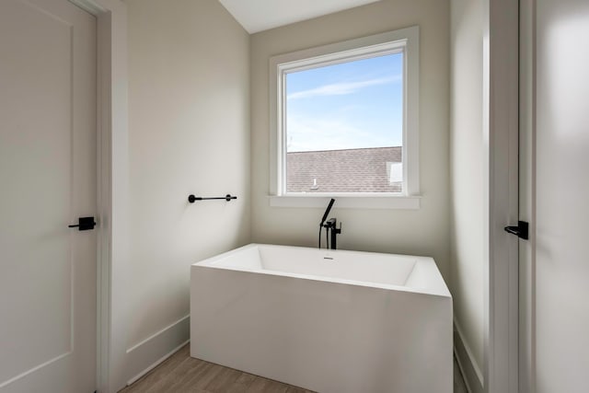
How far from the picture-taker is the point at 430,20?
7.07ft

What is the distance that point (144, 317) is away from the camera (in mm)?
1677

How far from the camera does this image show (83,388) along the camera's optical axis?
4.62 feet

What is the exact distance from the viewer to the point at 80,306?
141 centimetres

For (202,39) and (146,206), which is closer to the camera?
(146,206)

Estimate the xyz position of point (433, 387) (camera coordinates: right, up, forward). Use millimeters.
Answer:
(643, -884, 1256)

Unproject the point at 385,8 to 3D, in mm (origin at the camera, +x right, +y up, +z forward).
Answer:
(765, 1584, 2283)

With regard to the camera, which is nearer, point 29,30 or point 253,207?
point 29,30

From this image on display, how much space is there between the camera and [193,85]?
205cm

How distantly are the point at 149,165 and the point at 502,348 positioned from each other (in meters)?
2.02

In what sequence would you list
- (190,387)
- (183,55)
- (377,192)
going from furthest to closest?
(377,192), (183,55), (190,387)

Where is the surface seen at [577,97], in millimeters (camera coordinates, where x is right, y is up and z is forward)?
(766, 269, 732)

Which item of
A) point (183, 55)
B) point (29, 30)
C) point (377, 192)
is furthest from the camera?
point (377, 192)

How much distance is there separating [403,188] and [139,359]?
224 cm

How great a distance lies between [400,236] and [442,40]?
1595mm

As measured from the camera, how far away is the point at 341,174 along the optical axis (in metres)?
2.56

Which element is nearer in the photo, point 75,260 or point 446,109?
point 75,260

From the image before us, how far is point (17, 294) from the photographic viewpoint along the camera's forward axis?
1178mm

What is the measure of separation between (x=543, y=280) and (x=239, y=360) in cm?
156

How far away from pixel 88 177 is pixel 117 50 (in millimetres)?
705

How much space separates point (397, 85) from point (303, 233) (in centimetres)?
156

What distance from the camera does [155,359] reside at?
172 cm

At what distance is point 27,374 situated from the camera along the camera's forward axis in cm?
120
